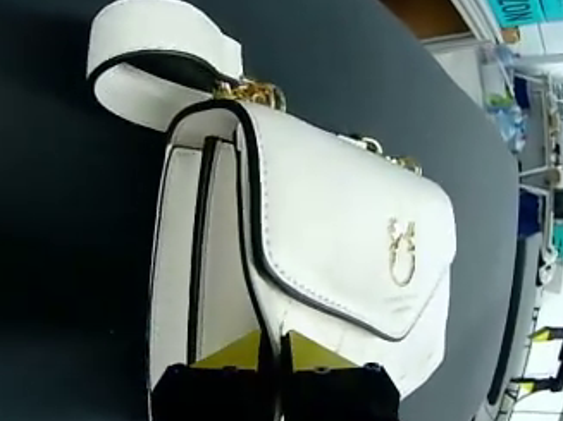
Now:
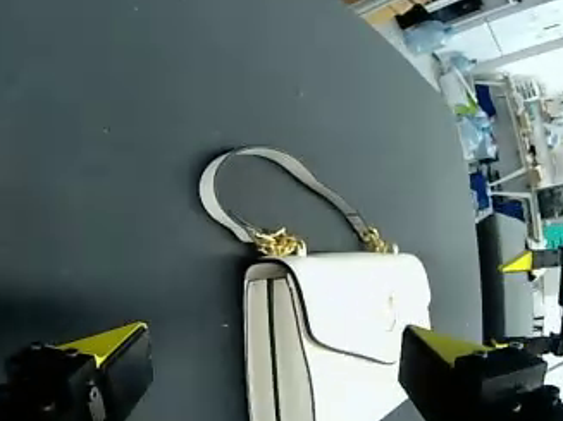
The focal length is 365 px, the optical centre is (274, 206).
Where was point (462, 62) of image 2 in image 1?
[506, 55]
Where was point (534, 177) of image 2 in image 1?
[554, 176]
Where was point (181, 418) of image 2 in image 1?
out of view
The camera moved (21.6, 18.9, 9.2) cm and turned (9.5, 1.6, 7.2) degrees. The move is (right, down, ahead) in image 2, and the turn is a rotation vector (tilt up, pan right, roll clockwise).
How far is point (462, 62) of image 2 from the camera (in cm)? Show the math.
Same point in image 1: (506, 55)
Lens distortion: too large to triangulate
Estimated depth ≈ 405.8 cm
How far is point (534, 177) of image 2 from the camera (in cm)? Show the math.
Same point in image 1: (554, 176)
Lens distortion: too large to triangulate
Estimated depth ≈ 401.8 cm
